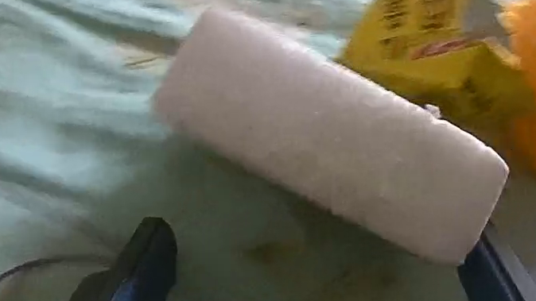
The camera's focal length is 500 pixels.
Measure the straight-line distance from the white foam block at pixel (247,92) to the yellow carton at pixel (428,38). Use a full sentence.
The estimated distance from the yellow carton at pixel (428,38) to the white foam block at pixel (247,92) is 0.056 m.
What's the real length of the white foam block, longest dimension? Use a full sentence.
From one end to the other, the white foam block is roughly 0.076 m.
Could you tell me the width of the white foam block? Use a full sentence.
The breadth of the white foam block is about 0.027 m.
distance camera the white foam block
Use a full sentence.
As far as I can tell, the white foam block is 0.104 m from the camera.
